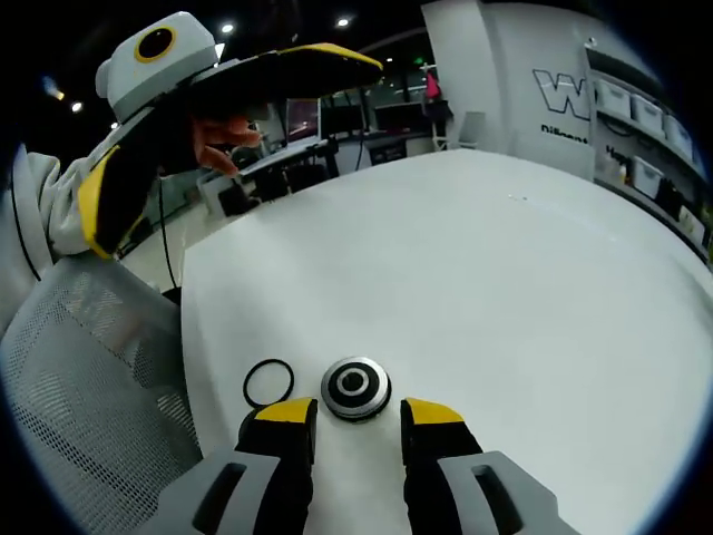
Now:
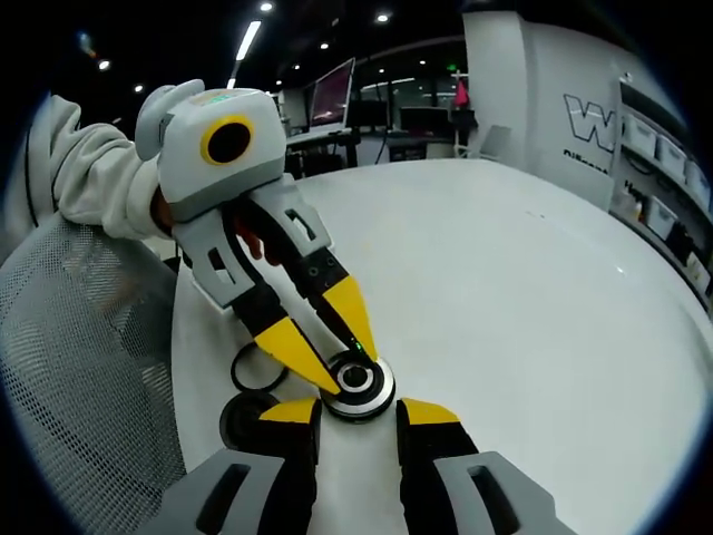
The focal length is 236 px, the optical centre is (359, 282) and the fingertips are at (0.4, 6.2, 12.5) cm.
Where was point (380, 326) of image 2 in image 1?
[374, 330]
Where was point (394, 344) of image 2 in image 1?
[389, 348]
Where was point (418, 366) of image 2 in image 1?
[413, 365]
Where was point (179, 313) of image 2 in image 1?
[187, 337]
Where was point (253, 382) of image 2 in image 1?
[265, 398]
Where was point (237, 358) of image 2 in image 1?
[248, 376]
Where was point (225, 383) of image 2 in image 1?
[239, 403]
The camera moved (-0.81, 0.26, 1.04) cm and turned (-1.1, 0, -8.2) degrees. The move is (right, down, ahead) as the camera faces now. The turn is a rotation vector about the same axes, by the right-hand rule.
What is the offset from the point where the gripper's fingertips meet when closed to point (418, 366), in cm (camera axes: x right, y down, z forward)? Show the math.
Match in image 1: (413, 365)
Lens distortion: small
Corrected for the turn = (413, 365) rotated by (1.1, 0, 8.2) degrees = (401, 367)
Shift in x = 401 - 418 = -17 px
Pixels from centre = 401 - 359 = 42 px
Depth = (focal length * move right - pixels from centre * move ahead) / shift = (236 * (-0.81) - 42 * 1.04) / (-17) = (-191.16 - 43.68) / (-17) = -234.84 / (-17) = 13.8 cm
Right of the camera: about 3.7 cm
Down from the camera: about 5.2 cm
From the fingertips = (right, down, depth) - fingertips = (3.7, 5.2, 13.8) - (0.4, 6.2, 12.5) = (3.3, -1.0, 1.3) cm
Between the fingers? maybe
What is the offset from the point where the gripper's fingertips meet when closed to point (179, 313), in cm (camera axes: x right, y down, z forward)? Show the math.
Match in image 1: (187, 337)
Lens distortion: too large to triangulate
Estimated depth: about 18.9 cm
Right of the camera: about -18.4 cm
Down from the camera: about 3.2 cm
From the fingertips = (right, down, depth) - fingertips = (-18.4, 3.2, 18.9) - (0.4, 6.2, 12.5) = (-18.8, -3.0, 6.4) cm
Between the fingers? no
